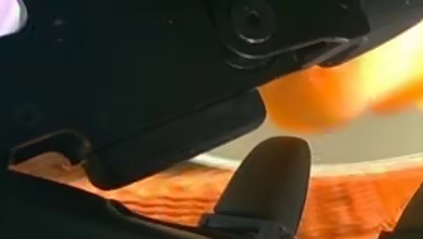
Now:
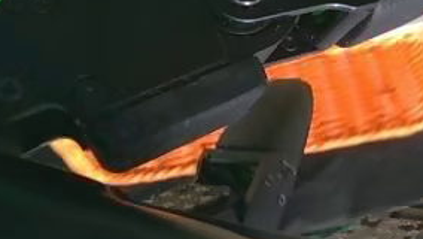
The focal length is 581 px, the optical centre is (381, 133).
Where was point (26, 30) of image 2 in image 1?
on the gripper
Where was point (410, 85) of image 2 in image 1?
[369, 193]
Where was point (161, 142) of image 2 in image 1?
on the gripper
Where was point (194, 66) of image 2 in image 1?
on the gripper
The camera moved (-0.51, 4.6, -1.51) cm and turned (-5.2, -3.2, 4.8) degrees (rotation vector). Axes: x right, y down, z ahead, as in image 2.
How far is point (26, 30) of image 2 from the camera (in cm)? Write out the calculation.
Match in image 1: it moves with the camera, so can't triangulate
Depth by eye ≈ 6.5 cm
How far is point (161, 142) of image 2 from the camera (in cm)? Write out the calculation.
Match in image 1: it moves with the camera, so can't triangulate
Depth by eye ≈ 7.3 cm
